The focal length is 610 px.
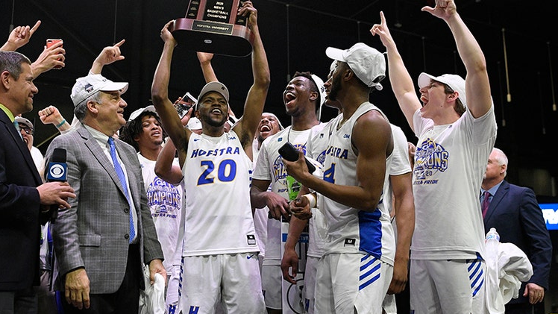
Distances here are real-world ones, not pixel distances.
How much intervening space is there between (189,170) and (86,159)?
81 cm

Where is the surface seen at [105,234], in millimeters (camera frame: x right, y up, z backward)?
(-792, -354, -2735)

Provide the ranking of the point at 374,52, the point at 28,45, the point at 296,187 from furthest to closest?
the point at 28,45, the point at 296,187, the point at 374,52

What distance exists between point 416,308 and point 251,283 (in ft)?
2.95

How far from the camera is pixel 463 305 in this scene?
319 cm

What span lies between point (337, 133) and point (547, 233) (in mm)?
2075

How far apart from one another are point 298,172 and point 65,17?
7047 mm

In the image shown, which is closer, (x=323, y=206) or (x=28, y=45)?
(x=323, y=206)

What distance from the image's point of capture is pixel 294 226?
130 inches

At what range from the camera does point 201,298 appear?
10.6ft

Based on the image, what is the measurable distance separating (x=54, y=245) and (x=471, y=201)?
2.16 meters

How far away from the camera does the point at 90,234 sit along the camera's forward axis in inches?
107

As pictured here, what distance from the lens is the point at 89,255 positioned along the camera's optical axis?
268 cm

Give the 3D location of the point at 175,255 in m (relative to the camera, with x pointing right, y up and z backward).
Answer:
(-0.69, -0.65, -4.01)

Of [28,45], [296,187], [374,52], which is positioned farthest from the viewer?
[28,45]

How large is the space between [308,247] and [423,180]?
0.79 meters

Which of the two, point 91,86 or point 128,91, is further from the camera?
point 128,91

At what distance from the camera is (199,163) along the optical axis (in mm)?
3491

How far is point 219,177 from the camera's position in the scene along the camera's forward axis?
3.45m

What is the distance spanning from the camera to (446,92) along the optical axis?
12.3ft

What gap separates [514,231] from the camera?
14.1ft

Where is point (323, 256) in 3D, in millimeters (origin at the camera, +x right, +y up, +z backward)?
(205, -463, -2872)

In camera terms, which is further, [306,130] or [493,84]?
[493,84]
